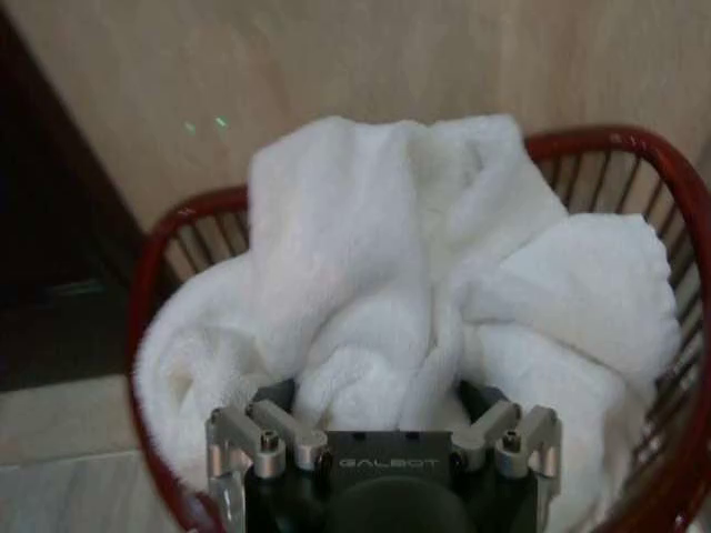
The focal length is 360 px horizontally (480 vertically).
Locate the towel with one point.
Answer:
(411,254)

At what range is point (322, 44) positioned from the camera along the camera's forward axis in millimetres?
234

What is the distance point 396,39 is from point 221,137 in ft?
0.450

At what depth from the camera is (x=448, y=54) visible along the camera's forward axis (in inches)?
9.41

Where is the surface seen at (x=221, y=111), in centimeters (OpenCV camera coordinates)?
(-9.8, -8.6, 26.0)

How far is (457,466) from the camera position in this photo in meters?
0.128

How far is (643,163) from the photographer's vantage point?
28.1 centimetres

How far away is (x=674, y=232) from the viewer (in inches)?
10.94

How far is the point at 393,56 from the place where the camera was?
239 mm

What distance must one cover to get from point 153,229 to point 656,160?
1.290 feet

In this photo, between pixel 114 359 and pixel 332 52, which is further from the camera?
pixel 114 359

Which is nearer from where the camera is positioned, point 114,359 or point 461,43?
point 461,43

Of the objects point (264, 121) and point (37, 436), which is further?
point (37, 436)

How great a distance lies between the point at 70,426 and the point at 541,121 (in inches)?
29.43

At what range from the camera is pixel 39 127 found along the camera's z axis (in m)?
0.264

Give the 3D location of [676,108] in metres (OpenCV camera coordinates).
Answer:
(0.227, -0.087, 0.259)

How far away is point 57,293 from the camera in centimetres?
51.5

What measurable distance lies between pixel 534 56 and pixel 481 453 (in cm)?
20.4
